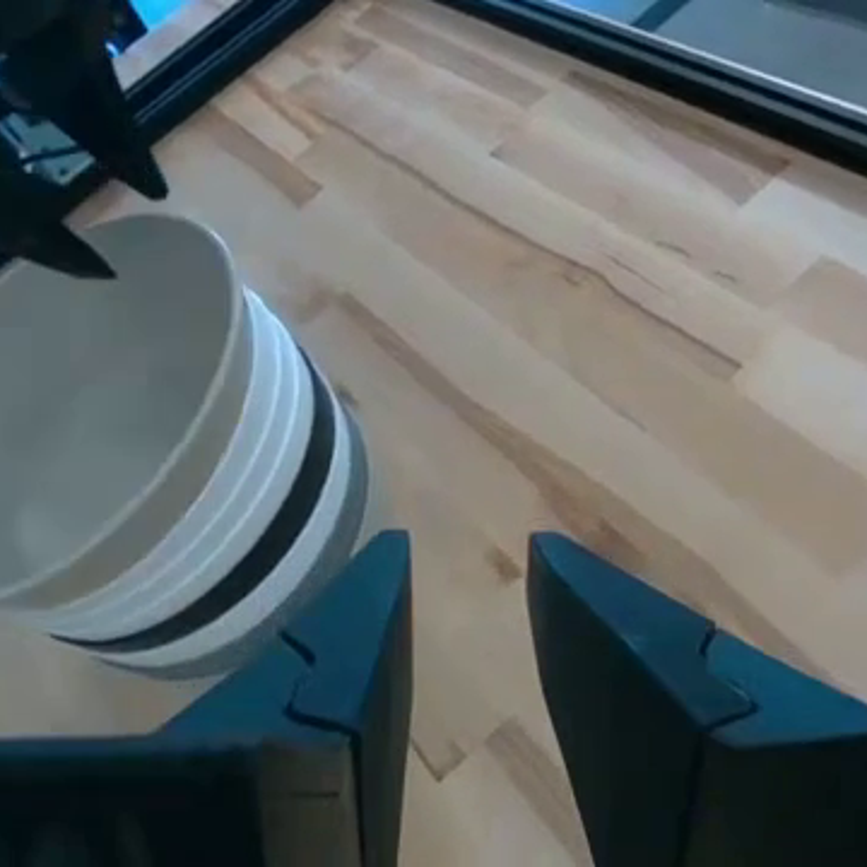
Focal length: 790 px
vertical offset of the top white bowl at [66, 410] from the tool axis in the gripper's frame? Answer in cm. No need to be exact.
The up/down offset of the top white bowl at [66, 410] from the tool axis, in the tool frame, is 6 centimeters down.
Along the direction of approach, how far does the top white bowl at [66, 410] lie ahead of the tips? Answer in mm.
To be level with the top white bowl at [66, 410], the gripper must still advance 232 millimeters.
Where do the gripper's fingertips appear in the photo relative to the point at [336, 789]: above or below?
In the photo, the gripper's fingertips are above the point at [336, 789].
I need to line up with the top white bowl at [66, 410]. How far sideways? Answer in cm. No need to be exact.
I need to move sideways to line up with the top white bowl at [66, 410], and the move is 16 centimeters to the left.
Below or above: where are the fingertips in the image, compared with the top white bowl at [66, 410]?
In the image, the fingertips are below the top white bowl at [66, 410].
